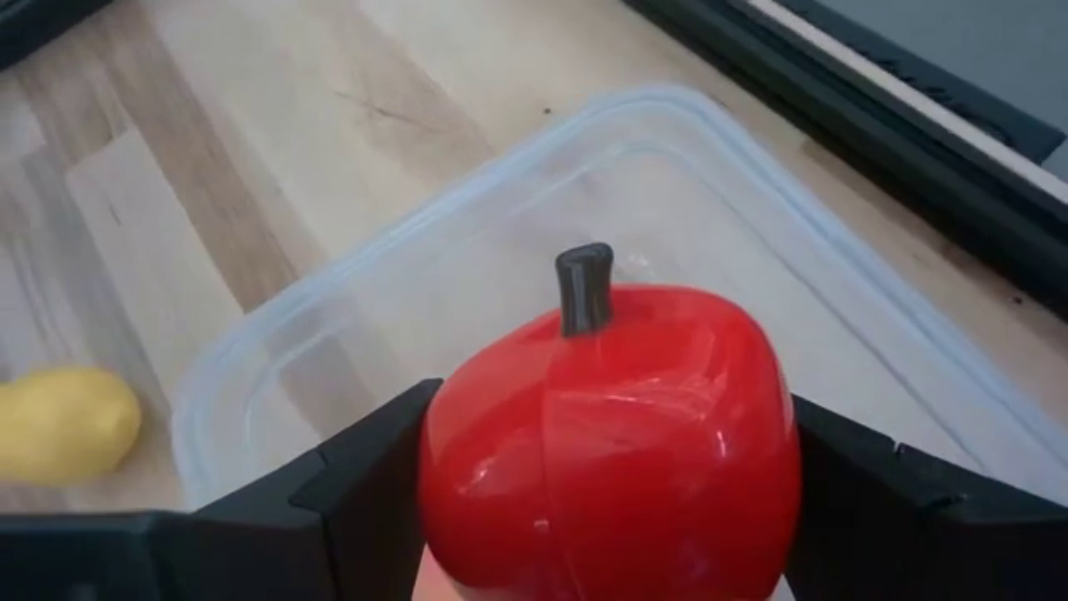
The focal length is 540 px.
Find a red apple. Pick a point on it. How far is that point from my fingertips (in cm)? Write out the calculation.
Where the fingertips would meet: at (588, 396), depth ≈ 10.9 cm
Red apple: at (609, 436), depth ≈ 6.3 cm
Ahead = object depth − fingertip depth = 6.3 − 10.9 = -4.6 cm
Right of the fingertips ≈ -0.2 cm
Down from the fingertips ≈ -0.3 cm
Distance = √(ahead² + right² + down²) = √((-4.6)² + (-0.2)² + (-0.3)²) = 4.6 cm
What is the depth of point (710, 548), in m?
0.06
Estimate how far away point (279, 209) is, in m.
0.25
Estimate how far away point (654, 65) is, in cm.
24.4
